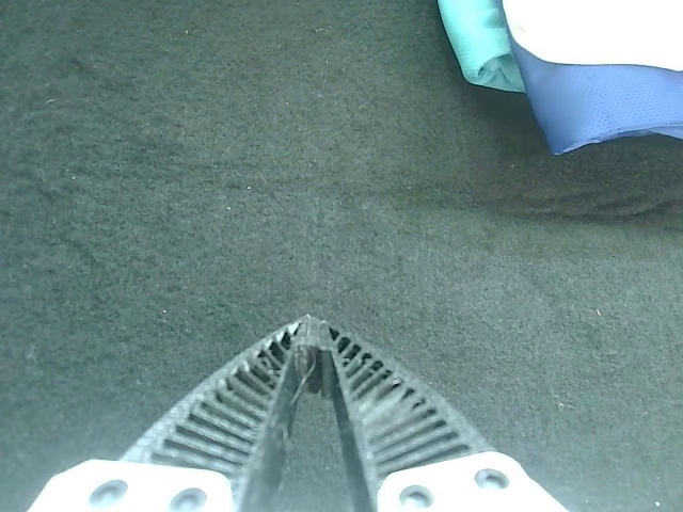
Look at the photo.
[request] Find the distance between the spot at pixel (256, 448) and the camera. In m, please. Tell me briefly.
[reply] I'd say 0.086 m.
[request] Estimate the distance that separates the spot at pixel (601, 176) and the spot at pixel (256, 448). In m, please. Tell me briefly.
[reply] Somewhere around 0.182 m.
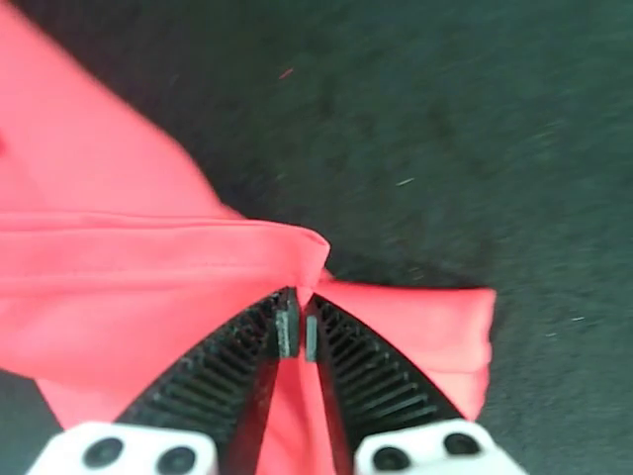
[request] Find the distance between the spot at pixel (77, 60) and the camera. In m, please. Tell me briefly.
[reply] I'd say 0.148 m.
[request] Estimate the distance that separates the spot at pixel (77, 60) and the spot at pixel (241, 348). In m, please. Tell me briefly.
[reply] Somewhere around 0.111 m.
